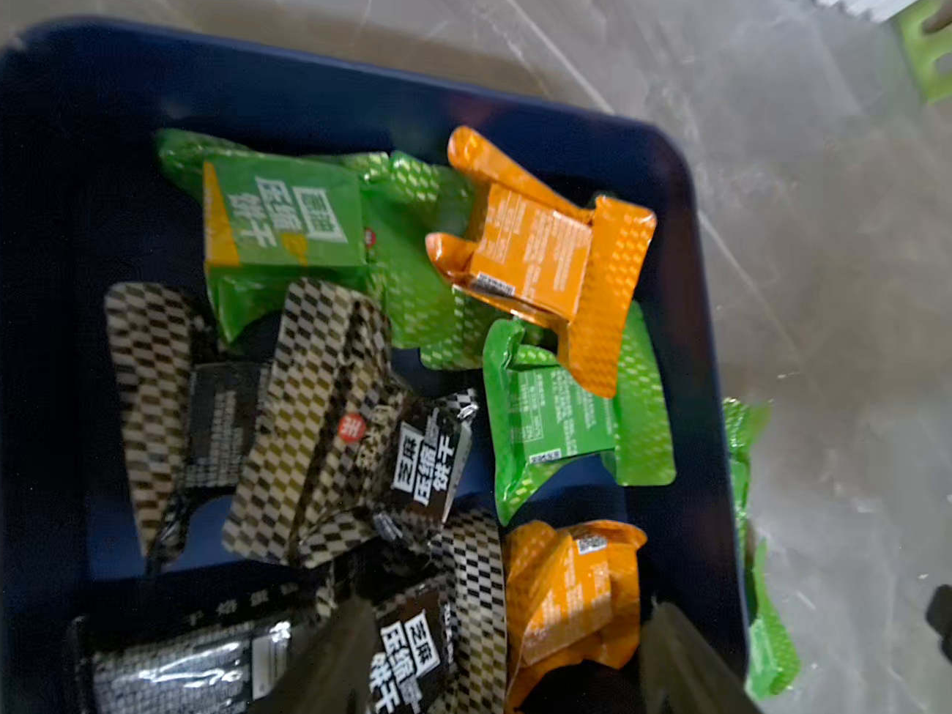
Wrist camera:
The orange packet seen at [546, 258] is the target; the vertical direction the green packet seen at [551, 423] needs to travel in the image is up.
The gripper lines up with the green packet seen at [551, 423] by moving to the right.
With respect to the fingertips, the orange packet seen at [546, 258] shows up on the right side of the frame.
